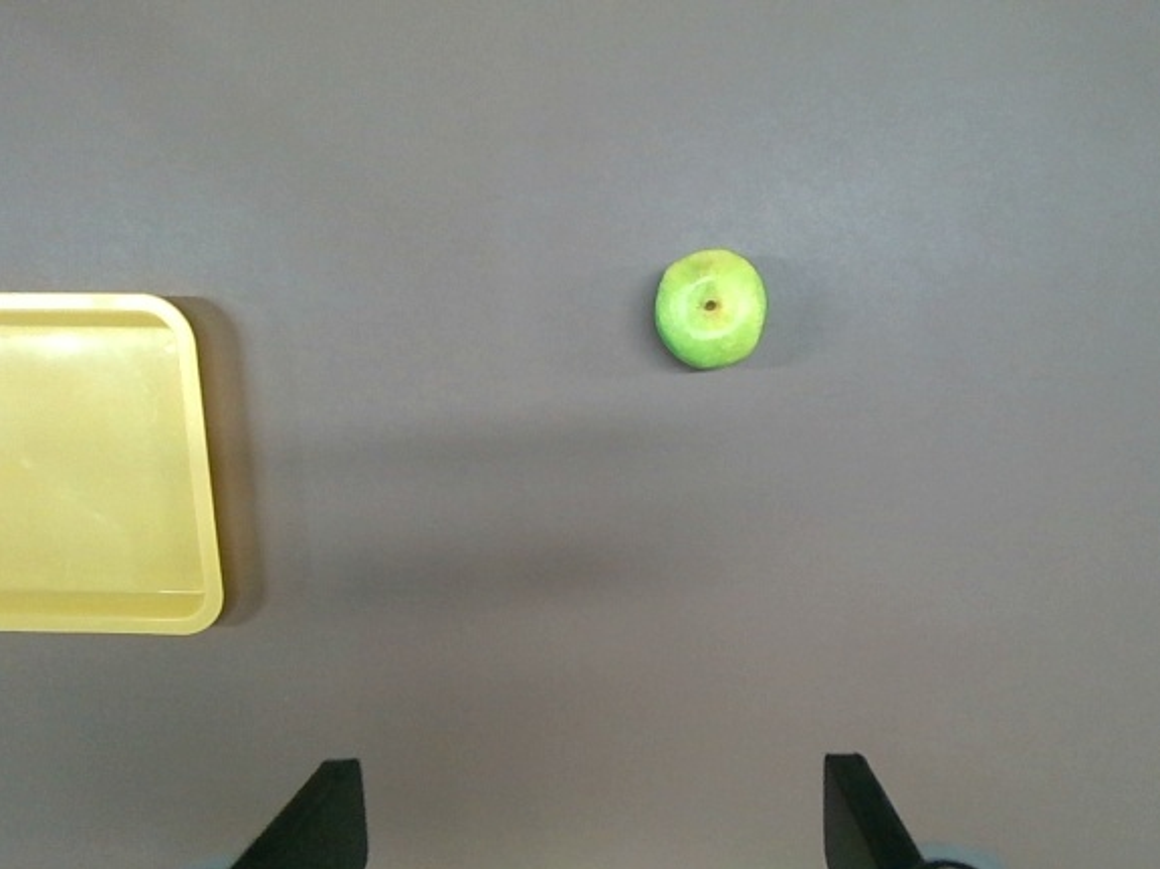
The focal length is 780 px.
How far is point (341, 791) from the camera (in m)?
0.139
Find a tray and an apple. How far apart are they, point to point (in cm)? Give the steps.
Tray: pixel (97, 464), depth ≈ 61.4 cm
Apple: pixel (709, 311), depth ≈ 51.1 cm
Offset in the image plane ≈ 48.7 cm
Depth offset = 61.4 - 51.1 = 10.3 cm
Straight-line distance = √(offset in the image plane² + depth offset²) = √(48.7² + 10.3²) = 49.8 cm
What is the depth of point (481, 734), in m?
0.653
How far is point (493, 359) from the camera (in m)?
0.586
